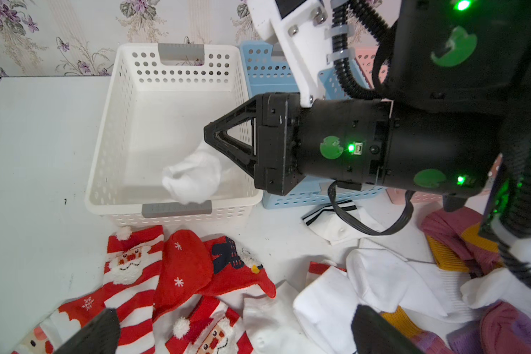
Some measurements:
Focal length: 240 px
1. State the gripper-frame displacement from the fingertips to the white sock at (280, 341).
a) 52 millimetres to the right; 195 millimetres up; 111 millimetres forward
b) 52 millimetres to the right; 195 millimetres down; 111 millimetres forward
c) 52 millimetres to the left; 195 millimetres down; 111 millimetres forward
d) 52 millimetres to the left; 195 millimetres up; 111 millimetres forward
b
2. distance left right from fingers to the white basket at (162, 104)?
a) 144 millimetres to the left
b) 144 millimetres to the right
a
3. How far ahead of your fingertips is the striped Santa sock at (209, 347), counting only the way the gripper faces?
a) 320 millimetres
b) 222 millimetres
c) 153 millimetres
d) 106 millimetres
d
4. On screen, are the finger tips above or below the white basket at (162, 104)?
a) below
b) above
a
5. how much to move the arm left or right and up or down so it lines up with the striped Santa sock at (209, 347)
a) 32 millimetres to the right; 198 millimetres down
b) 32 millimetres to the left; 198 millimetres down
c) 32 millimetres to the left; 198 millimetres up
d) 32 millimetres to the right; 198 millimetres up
b
